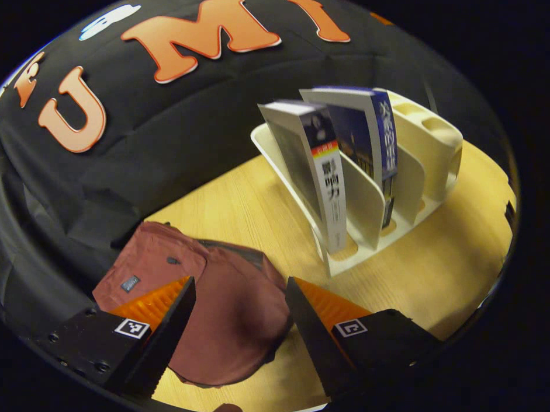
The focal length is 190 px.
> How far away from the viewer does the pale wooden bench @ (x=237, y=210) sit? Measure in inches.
around 17.0 inches
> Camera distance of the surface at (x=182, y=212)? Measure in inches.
around 20.3 inches
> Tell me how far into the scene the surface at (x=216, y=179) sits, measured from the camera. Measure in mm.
around 579 millimetres
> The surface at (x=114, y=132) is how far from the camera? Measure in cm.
around 34.5 centimetres
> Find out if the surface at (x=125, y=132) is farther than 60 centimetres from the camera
no
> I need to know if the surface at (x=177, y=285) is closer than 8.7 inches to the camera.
yes
